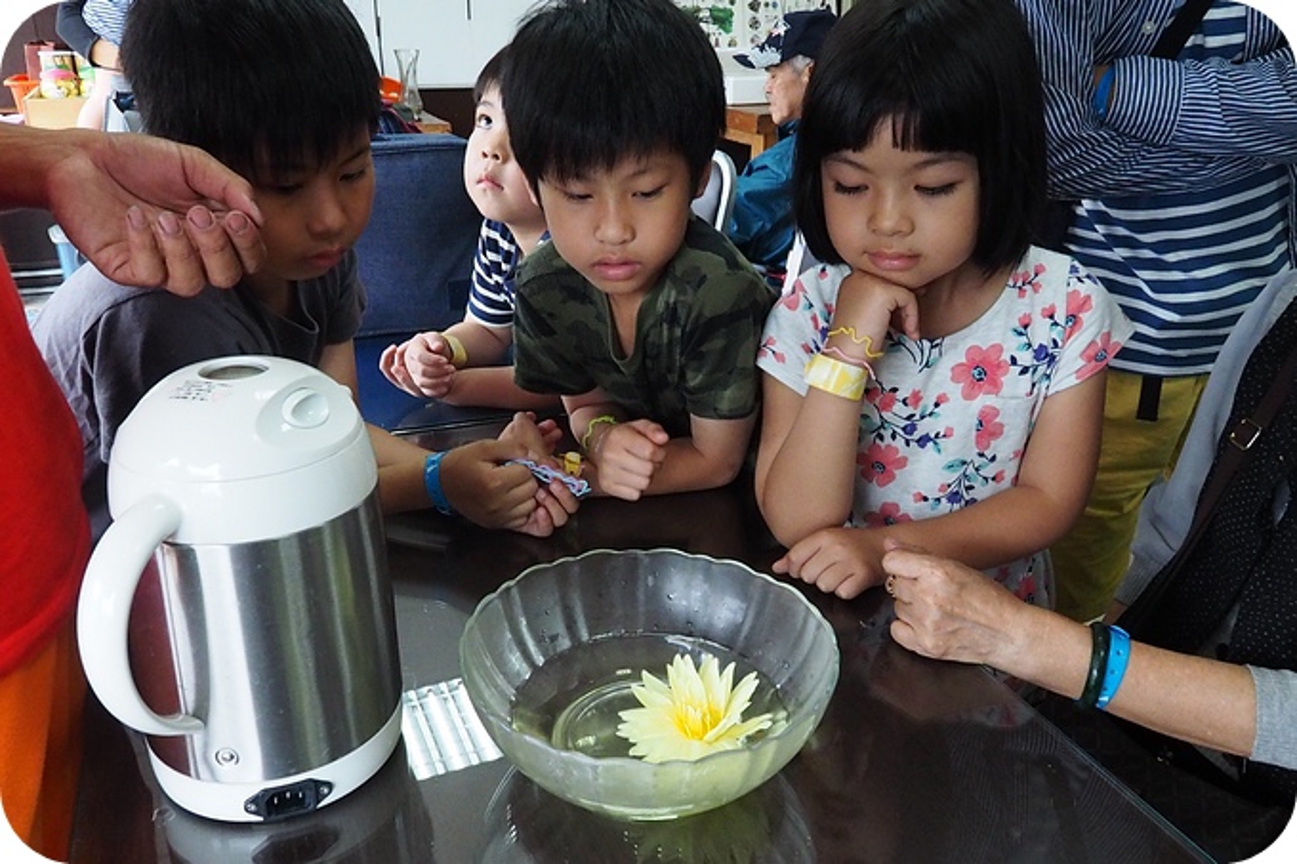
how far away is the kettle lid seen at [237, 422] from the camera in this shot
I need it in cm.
72.9 centimeters.
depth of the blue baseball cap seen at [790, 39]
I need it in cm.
265.7 centimeters.
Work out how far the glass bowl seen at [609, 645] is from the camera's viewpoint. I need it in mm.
946 millimeters.
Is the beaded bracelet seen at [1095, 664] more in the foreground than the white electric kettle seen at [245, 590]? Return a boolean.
False
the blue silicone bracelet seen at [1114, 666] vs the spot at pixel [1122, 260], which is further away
The spot at pixel [1122, 260].
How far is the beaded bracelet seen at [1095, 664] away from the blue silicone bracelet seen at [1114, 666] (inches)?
0.6 inches.
